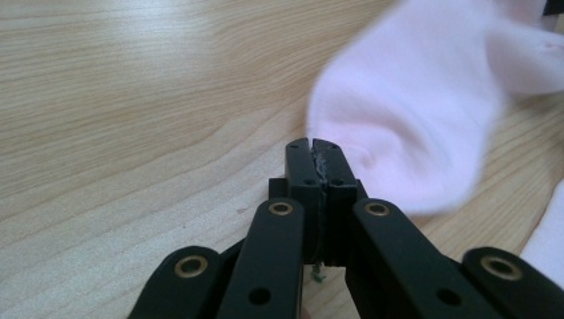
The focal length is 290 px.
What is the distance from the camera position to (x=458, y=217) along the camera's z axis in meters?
0.119

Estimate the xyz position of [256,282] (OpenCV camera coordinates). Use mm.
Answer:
(-5, 22, 52)

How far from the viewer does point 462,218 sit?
0.394 feet

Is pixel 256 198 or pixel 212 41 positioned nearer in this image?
pixel 256 198

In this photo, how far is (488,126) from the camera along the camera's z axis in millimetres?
150

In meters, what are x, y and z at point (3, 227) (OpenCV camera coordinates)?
(-0.082, 0.020, 0.085)

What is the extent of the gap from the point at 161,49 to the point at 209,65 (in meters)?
0.022

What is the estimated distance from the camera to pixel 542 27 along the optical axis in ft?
0.543

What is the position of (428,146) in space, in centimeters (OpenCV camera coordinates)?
(6.2, -0.5, 12.1)

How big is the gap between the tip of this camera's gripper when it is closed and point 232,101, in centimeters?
4.6

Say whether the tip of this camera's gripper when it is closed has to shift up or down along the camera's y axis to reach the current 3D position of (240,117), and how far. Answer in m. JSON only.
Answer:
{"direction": "up", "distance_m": 0.025}

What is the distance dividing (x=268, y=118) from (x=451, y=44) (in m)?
0.130

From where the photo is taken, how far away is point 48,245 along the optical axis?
85 millimetres

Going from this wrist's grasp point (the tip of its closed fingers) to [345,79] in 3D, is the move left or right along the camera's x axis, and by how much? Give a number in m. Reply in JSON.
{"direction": "right", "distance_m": 0.019}

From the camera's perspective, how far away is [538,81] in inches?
6.58

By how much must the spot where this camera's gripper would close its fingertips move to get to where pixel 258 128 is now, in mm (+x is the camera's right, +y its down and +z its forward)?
(-19, -21, 7)

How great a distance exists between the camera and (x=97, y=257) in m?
0.087

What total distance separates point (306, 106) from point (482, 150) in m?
0.090

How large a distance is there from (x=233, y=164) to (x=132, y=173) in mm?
35

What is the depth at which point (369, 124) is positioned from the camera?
0.121 metres

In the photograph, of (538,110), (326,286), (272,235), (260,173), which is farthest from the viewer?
(538,110)

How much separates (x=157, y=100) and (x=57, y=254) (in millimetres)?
63

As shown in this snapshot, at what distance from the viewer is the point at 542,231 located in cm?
12.7

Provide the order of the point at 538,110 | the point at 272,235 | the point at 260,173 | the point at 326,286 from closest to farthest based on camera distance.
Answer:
1. the point at 272,235
2. the point at 326,286
3. the point at 260,173
4. the point at 538,110

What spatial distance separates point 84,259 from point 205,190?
4.1 centimetres

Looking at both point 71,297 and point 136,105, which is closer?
point 71,297

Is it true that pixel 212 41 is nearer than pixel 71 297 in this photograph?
No
